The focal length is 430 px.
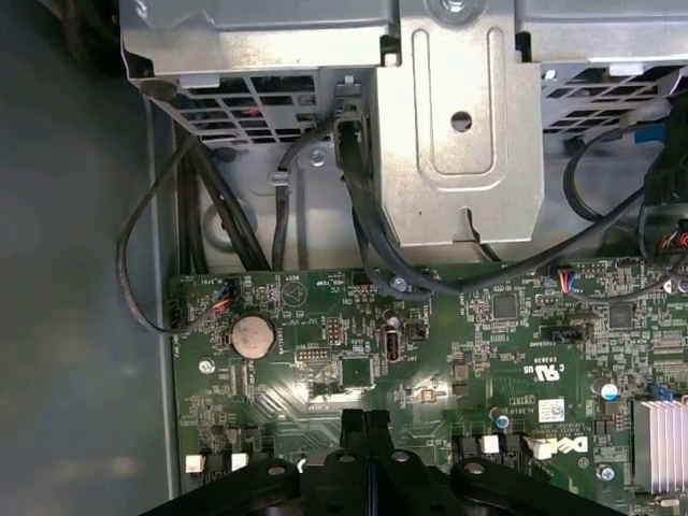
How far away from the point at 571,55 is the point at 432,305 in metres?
0.119

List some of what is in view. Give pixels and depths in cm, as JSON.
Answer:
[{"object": "grey metal drive cage", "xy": [461, 161], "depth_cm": 12.4}, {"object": "motherboard", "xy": [323, 356], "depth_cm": 20.8}]

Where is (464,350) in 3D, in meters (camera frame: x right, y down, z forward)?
(0.061, 0.043, 0.209)

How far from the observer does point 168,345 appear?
0.671ft

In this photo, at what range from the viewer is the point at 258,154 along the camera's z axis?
0.219 metres

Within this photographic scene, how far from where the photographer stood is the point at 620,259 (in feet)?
0.687

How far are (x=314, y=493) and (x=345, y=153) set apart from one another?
3.90 inches

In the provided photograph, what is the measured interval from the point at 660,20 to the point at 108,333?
0.680 ft

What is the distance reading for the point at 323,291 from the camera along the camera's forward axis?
0.207 meters

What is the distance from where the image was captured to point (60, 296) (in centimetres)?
12.9

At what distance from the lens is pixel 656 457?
20.3cm

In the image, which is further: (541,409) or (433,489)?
(541,409)

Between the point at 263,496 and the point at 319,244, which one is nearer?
the point at 263,496

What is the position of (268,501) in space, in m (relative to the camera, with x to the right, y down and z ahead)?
(-0.018, 0.057, 0.101)

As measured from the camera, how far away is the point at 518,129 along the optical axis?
124 mm

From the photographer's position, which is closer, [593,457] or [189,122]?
[189,122]

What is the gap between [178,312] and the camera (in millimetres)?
202

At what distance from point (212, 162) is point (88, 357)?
107mm
